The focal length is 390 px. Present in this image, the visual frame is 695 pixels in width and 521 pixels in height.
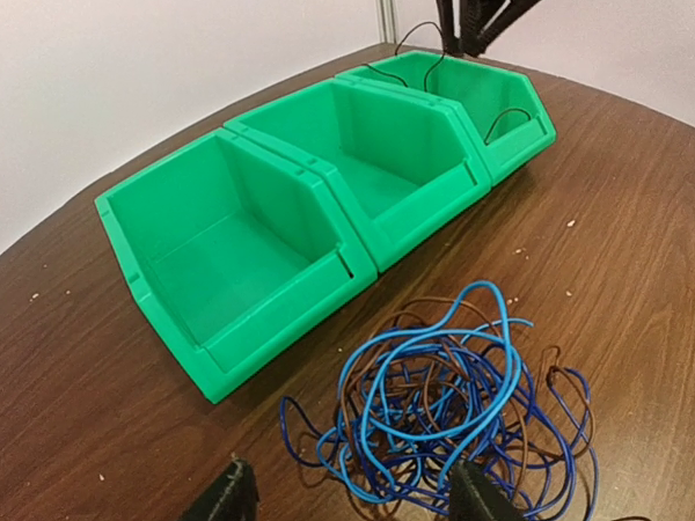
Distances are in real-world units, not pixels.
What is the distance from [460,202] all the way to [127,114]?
1.610ft

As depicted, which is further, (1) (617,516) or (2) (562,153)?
(2) (562,153)

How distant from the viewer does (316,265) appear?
21.7 cm

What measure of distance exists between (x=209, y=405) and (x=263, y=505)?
0.071m

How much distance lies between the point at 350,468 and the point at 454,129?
0.753 ft

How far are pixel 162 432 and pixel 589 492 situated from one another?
239 mm

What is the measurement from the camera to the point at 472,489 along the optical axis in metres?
0.073

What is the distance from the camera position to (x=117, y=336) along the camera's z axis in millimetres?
259

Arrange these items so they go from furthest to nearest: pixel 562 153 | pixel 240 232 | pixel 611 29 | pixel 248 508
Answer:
pixel 611 29
pixel 562 153
pixel 240 232
pixel 248 508

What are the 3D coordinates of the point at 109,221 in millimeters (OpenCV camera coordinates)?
(-158, -27, 226)

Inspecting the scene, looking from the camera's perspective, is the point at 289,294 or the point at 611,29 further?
the point at 611,29

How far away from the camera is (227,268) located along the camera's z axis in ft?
0.950

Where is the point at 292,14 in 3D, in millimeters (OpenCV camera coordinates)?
(-97, -436, 595)

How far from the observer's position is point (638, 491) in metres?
0.135

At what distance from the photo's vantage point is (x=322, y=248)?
0.818 ft

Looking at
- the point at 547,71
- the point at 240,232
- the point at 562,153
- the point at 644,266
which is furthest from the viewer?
the point at 547,71

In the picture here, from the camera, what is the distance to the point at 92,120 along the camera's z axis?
0.451 m

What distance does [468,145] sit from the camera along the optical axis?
266 millimetres

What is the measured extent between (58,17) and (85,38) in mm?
51

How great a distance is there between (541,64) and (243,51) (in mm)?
495

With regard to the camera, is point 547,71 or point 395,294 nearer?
point 395,294

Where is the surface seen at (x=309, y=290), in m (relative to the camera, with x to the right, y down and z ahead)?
(-0.021, 0.016, 0.213)

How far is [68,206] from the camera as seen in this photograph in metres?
0.434
